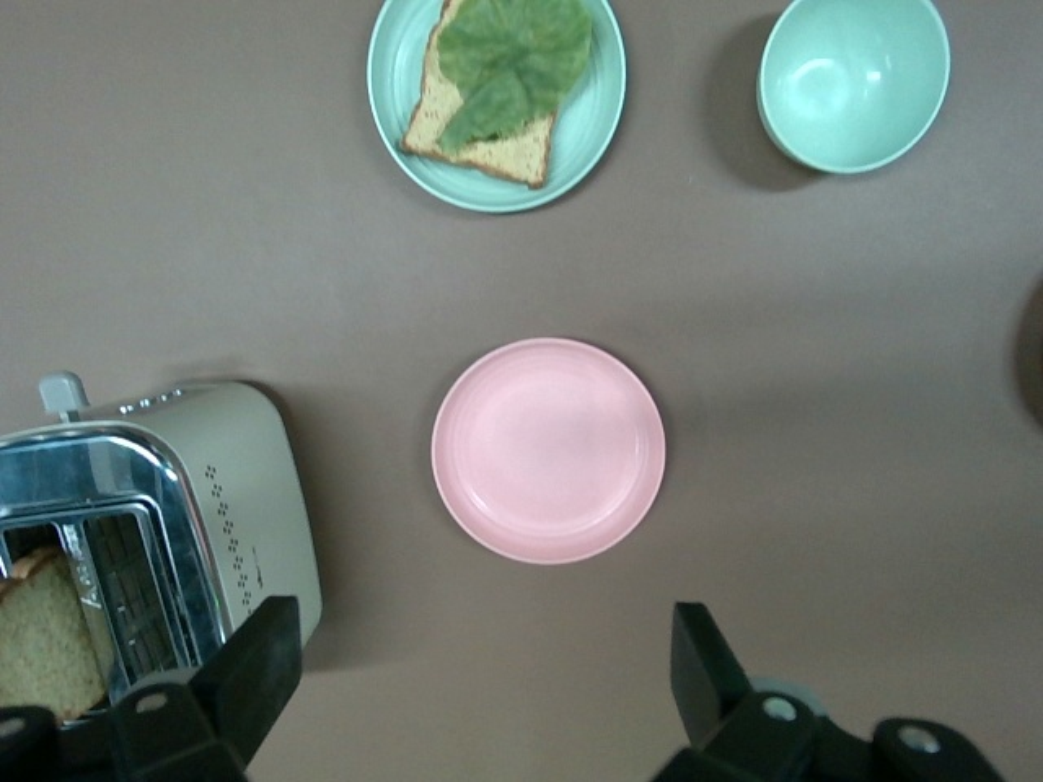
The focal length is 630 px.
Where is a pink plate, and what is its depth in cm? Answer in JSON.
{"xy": [548, 450], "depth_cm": 55.5}
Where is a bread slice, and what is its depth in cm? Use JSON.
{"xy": [46, 628], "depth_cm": 39.2}
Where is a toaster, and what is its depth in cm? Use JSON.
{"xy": [173, 522], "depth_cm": 39.1}
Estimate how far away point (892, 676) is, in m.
0.593
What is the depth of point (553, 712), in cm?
60.5
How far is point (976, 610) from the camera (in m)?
0.579
